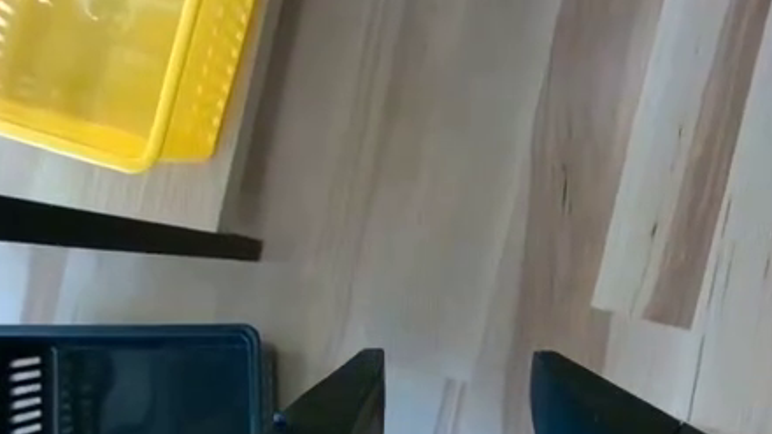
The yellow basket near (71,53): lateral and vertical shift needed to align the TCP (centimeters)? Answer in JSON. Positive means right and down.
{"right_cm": -17, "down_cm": -6}
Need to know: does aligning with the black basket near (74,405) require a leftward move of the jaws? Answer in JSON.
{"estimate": true}
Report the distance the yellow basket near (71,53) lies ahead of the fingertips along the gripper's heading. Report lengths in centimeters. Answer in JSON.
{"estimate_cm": 18}
